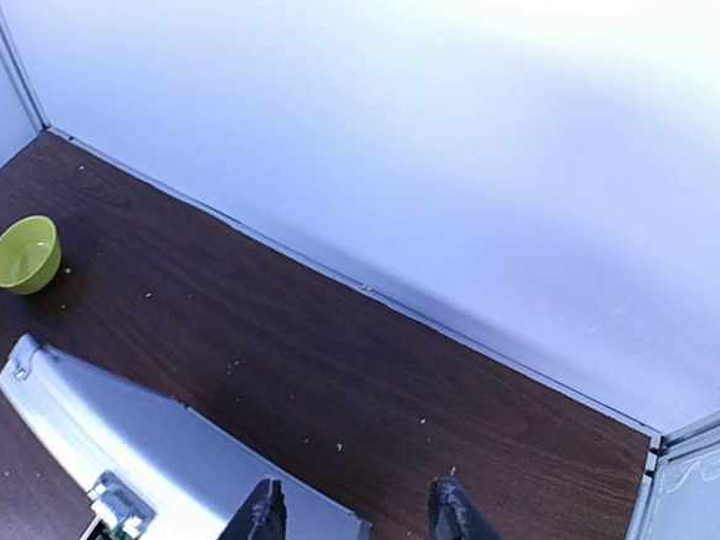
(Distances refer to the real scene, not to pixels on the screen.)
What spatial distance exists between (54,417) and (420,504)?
1.051ft

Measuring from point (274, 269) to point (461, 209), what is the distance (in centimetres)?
24.5

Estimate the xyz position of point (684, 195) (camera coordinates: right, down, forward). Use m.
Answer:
(0.208, -0.047, 0.213)

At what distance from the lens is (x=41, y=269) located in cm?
41.1

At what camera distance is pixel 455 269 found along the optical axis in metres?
0.39

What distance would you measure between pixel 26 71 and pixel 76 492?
2.356 ft

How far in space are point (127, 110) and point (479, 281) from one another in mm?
481

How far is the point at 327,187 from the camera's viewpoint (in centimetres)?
39.4

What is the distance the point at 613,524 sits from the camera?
0.33m

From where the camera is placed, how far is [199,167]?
1.583 ft

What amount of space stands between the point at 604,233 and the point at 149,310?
0.46 meters

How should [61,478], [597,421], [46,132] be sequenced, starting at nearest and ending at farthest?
1. [61,478]
2. [597,421]
3. [46,132]

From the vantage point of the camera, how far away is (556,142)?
0.796 ft

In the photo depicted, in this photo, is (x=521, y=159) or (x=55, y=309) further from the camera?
(x=55, y=309)

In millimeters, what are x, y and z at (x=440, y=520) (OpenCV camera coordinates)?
(19, 57, 83)

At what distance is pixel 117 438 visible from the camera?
0.475ft

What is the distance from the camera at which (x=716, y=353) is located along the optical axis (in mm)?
275

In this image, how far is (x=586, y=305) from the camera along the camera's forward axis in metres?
0.33

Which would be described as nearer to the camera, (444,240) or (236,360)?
(444,240)

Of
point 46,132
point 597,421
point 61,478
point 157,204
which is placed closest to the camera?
point 61,478

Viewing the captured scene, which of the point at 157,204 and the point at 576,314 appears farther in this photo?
the point at 157,204

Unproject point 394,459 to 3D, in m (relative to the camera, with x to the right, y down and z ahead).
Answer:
(0.034, 0.180, 0.374)

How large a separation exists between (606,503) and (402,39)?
0.47 meters
